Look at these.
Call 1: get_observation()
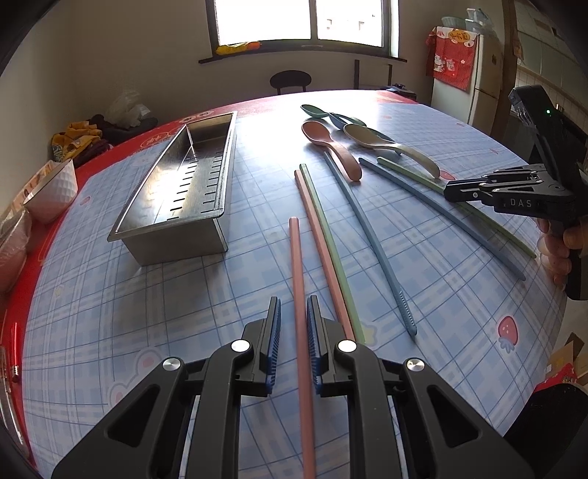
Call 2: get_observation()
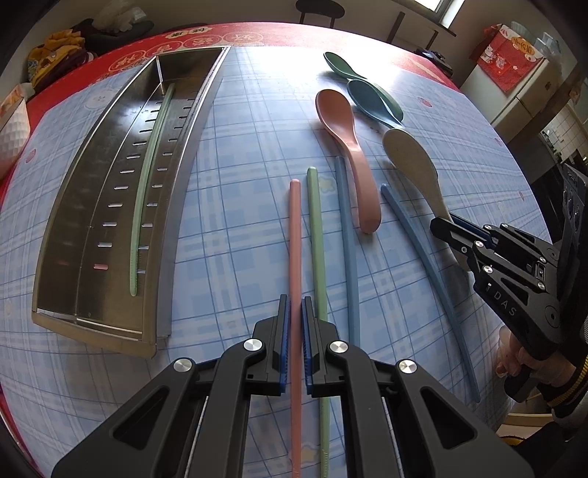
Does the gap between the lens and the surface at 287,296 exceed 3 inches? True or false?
true

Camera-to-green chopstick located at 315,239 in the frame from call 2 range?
It's roughly 5.8 inches from the lens.

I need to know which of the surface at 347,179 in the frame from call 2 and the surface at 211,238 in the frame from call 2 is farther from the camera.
Farther: the surface at 347,179 in the frame from call 2

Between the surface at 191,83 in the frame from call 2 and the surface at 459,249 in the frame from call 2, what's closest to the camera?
the surface at 459,249 in the frame from call 2

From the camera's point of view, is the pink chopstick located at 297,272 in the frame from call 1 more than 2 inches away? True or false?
true

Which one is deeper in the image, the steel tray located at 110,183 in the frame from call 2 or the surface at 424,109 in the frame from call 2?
The surface at 424,109 in the frame from call 2 is deeper.

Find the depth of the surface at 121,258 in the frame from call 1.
It's 6.6 inches away.

